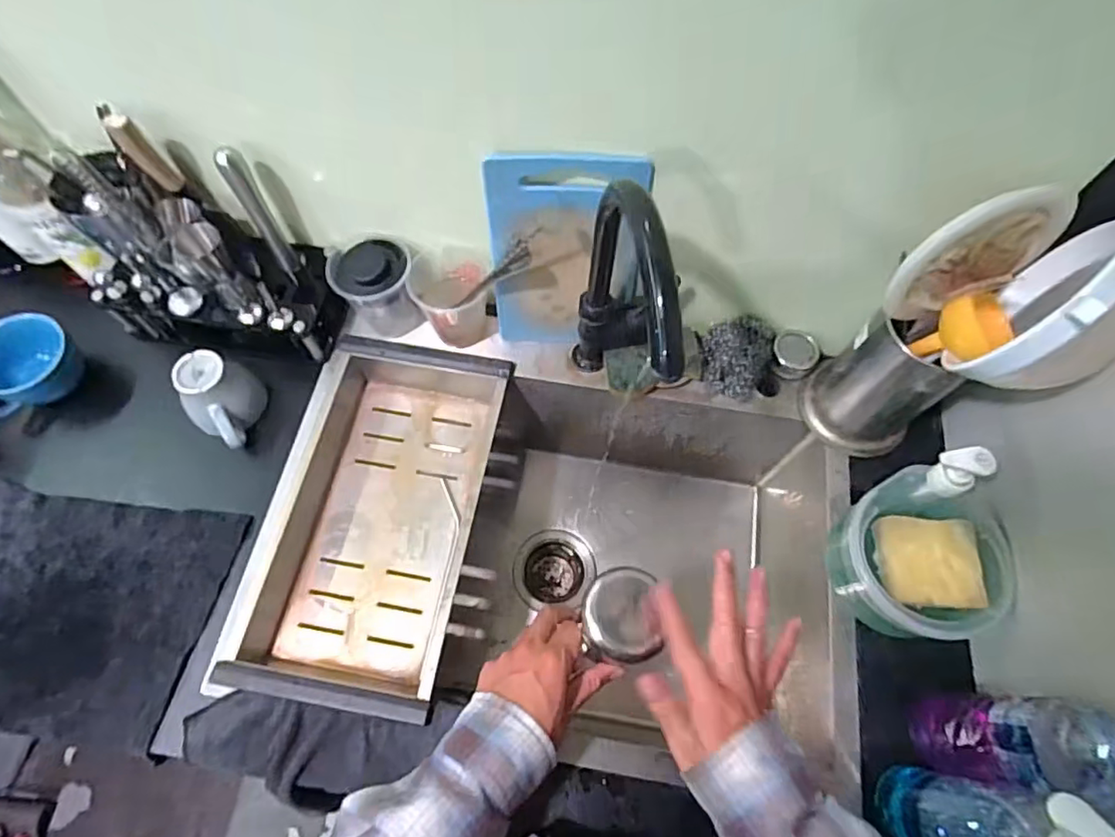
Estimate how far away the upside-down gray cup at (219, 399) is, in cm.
63.4
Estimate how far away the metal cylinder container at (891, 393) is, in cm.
60.7
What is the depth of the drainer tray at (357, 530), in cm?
64.5
